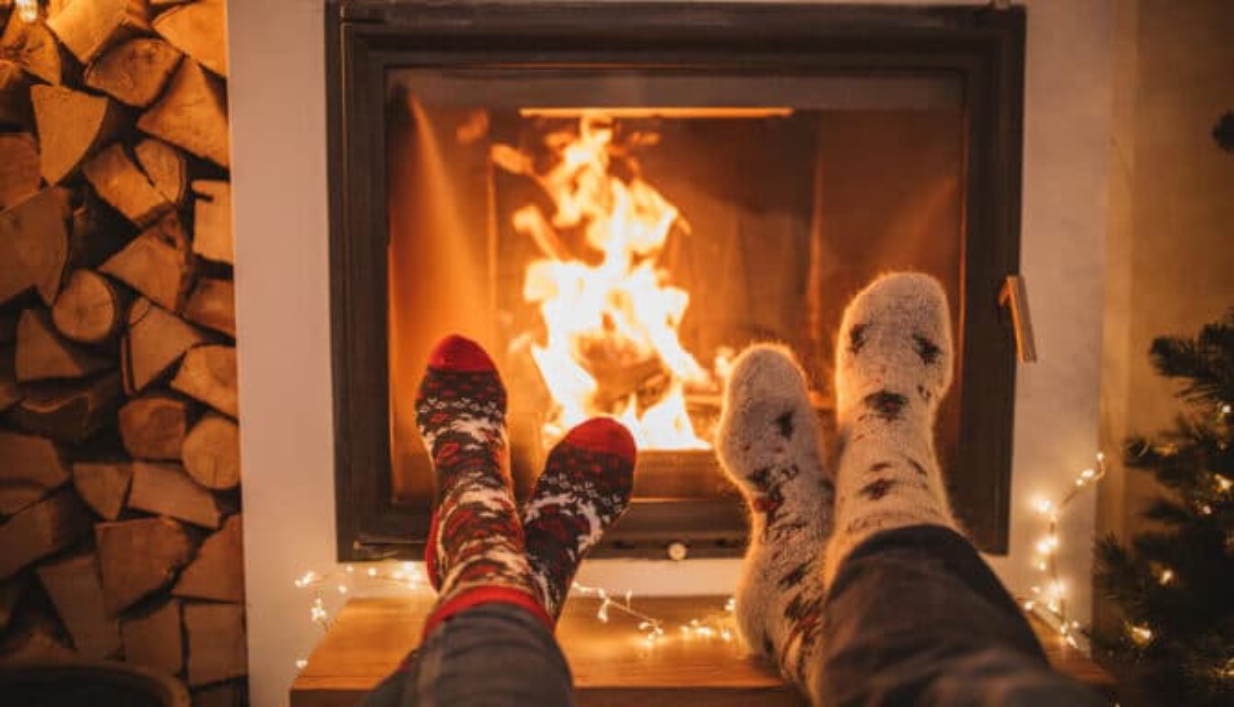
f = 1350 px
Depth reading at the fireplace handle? ~4.2 ft
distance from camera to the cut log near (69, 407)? ~4.5 ft
